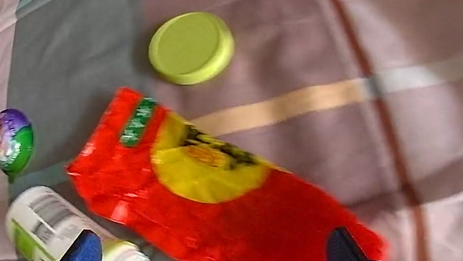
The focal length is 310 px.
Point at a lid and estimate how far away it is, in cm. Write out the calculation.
Position in the image: (191, 46)
Endpoints: (153, 67), (229, 29)
Apparent size = √((229 - 153)² + (67 - 29)²) = 85 px
True size ≈ 5.9 cm
Distance from the camera = focal length · true size / apparent size = 310 · 5.9 / 85 = 21.5 cm
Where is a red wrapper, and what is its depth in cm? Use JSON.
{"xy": [218, 207], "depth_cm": 18.0}
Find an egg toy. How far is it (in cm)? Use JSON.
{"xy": [12, 139], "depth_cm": 21.6}
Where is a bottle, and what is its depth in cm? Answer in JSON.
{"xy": [55, 221], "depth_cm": 16.4}
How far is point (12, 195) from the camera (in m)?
0.23
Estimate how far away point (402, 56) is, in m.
0.18
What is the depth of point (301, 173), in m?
0.18
